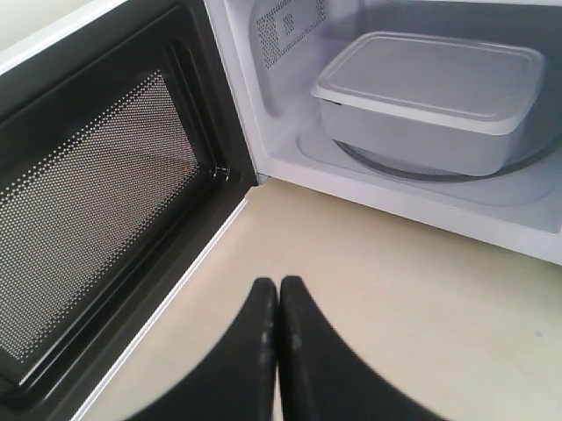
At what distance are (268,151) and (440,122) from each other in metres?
0.180

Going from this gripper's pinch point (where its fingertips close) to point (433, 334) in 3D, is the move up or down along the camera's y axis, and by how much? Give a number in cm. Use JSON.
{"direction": "down", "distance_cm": 8.5}

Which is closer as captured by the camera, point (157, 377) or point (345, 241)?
point (157, 377)

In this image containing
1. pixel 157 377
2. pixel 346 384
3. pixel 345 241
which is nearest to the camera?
pixel 346 384

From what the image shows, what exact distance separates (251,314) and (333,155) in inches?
15.66

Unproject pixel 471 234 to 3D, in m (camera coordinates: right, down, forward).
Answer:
(0.177, 0.040, 0.403)

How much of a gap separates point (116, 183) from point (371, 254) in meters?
0.247

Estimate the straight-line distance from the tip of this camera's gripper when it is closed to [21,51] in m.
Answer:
0.250

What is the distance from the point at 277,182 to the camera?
1.769 feet

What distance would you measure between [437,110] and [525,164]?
0.330 ft

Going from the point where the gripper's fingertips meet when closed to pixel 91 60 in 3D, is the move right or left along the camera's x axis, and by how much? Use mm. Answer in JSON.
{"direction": "left", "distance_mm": 132}

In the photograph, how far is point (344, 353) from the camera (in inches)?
3.13

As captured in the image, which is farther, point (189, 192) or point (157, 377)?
point (189, 192)

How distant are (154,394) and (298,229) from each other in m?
0.209

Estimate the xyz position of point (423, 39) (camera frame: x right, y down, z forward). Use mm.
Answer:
(170, -179, 515)

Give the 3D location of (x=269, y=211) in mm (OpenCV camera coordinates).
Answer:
(-12, 24, 503)

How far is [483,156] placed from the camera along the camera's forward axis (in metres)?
0.391

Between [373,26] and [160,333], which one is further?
[373,26]

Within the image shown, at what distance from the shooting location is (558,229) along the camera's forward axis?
1.152 ft

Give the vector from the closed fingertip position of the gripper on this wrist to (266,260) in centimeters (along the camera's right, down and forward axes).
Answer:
(-1.3, 3.9, 32.9)

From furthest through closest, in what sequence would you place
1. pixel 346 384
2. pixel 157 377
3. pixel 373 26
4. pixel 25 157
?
pixel 373 26 → pixel 157 377 → pixel 25 157 → pixel 346 384

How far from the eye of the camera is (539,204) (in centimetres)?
37.5

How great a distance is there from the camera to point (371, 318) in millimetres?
376

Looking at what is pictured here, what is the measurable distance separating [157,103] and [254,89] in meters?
0.100

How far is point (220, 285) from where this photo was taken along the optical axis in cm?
43.4

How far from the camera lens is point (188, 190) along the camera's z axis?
1.482 feet

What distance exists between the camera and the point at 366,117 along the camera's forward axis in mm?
446
